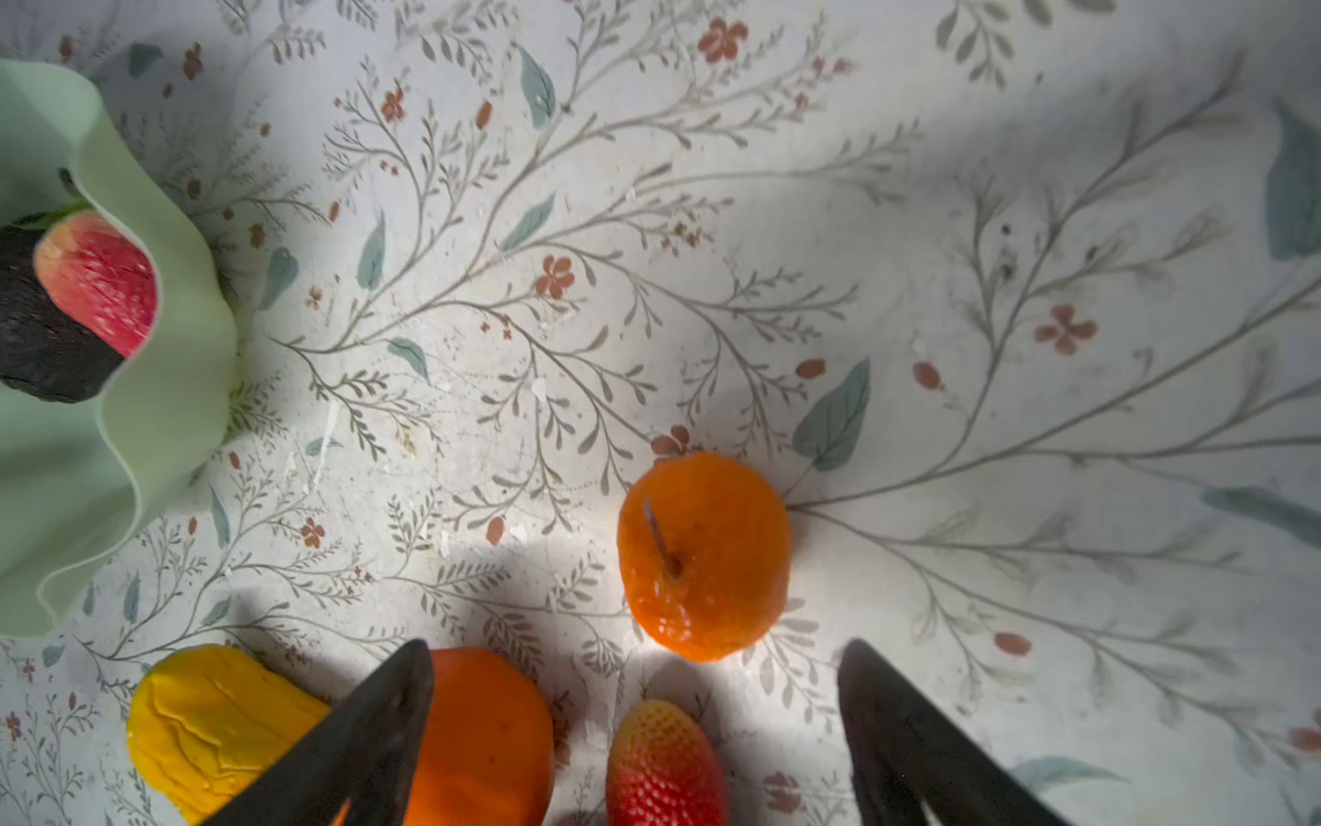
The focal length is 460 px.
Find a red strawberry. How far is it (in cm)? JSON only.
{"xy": [662, 776], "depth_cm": 13.1}
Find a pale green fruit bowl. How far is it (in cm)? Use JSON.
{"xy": [98, 460], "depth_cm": 25.4}
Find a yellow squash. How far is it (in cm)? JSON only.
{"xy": [217, 715], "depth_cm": 19.1}
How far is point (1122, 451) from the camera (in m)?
0.117
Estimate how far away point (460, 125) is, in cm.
18.4
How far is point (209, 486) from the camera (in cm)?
24.1
